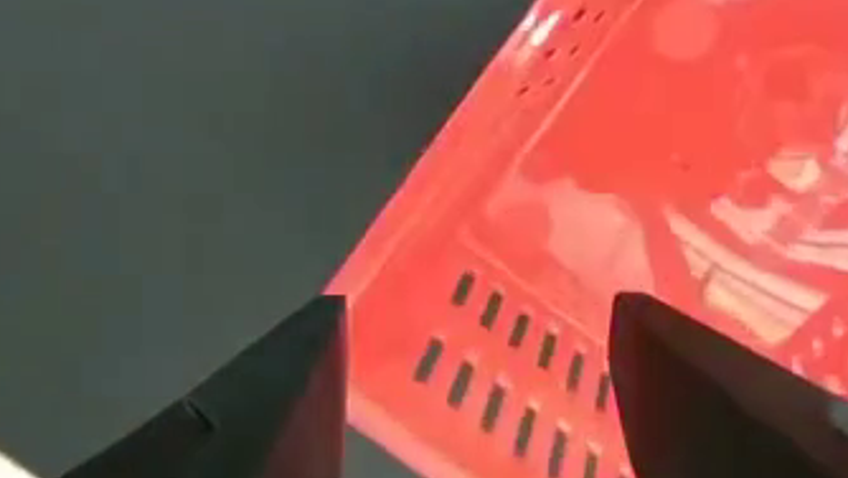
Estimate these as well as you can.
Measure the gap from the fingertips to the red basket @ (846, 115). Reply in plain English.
The red basket @ (846, 115) sits 0.10 meters from the gripper's fingertips.
